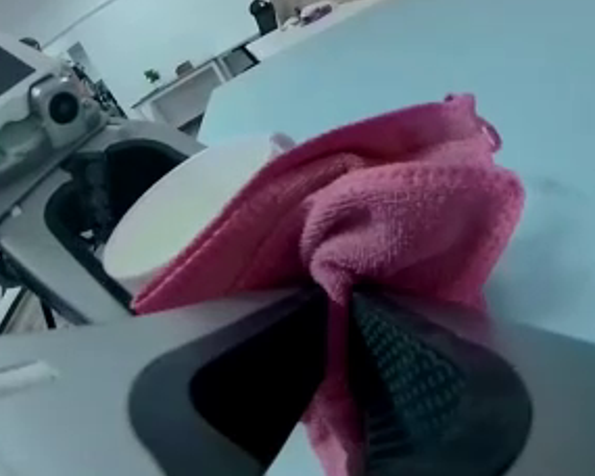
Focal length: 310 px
Input: i need the depth for the spot at (531, 262)
[A] 1in
[B] 5in
[C] 2in
Output: B
Input: i need the depth for the pink cloth seen at (399, 218)
[A] 1in
[B] 8in
[C] 4in
[D] 2in
Output: C
Input: i need the depth for the spot at (437, 236)
[A] 4in
[B] 6in
[C] 8in
Output: A
Input: i need the depth for the spot at (577, 107)
[A] 11in
[B] 2in
[C] 3in
[D] 6in
Output: D
